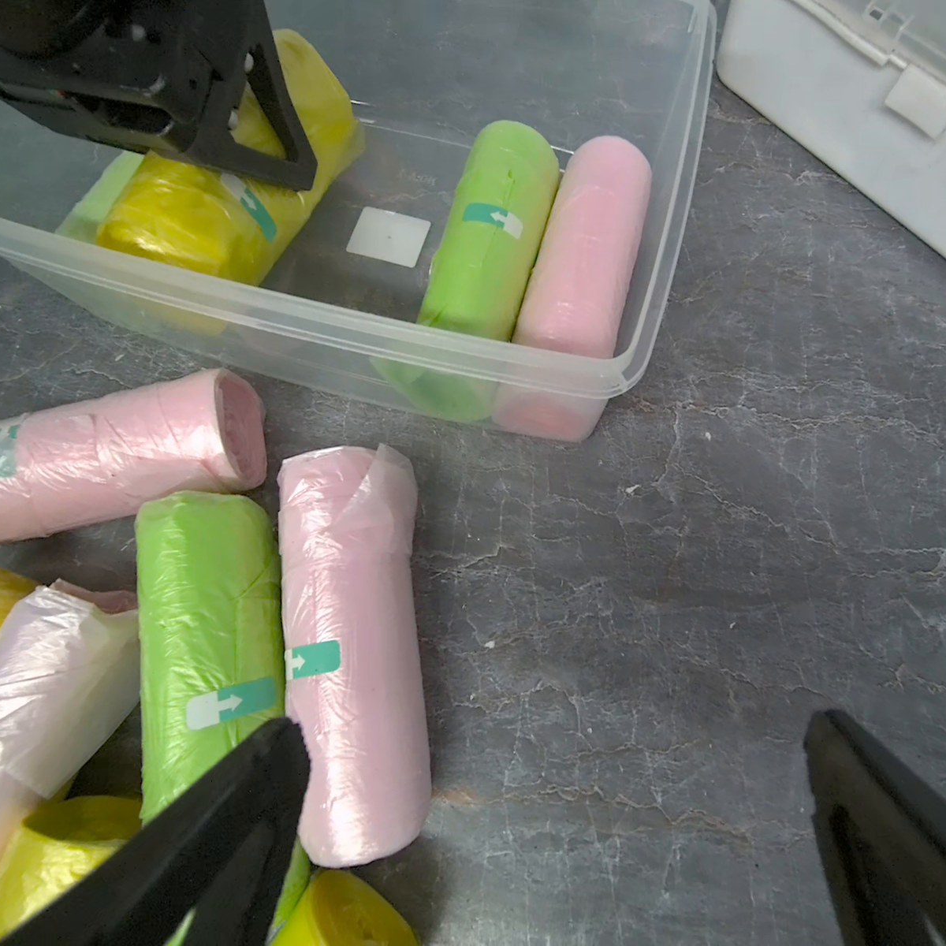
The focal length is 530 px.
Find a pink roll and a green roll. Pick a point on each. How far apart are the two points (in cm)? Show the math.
Pink roll: pixel (39, 474), depth ≈ 21.2 cm
Green roll: pixel (507, 188), depth ≈ 25.4 cm
Gap in the image plane ≈ 22.4 cm
Depth gap = 25.4 - 21.2 = 4.2 cm
Straight-line distance = sqrt(gap in the image plane^2 + depth gap^2) = sqrt(22.4^2 + 4.2^2) = 22.8 cm
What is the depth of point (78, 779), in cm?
21.9
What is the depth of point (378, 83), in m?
0.338
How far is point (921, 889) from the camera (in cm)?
6.8
